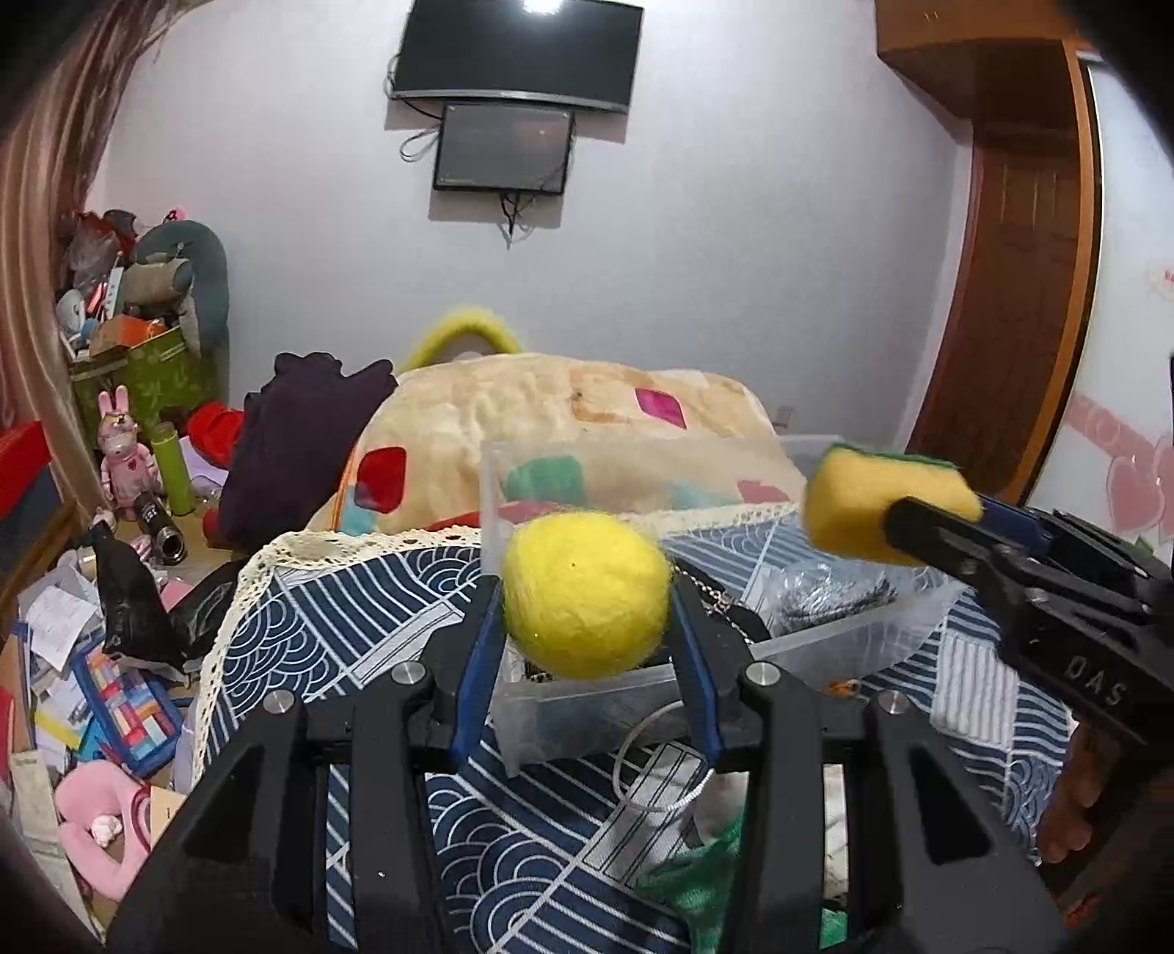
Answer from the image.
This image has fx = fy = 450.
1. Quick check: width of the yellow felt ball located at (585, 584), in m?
0.041 m
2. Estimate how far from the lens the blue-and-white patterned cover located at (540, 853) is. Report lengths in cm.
13.3 cm
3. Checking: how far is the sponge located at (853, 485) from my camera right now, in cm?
13.2 cm
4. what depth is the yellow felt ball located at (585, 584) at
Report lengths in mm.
105 mm
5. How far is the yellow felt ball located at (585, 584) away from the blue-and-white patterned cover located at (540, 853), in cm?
13.0 cm
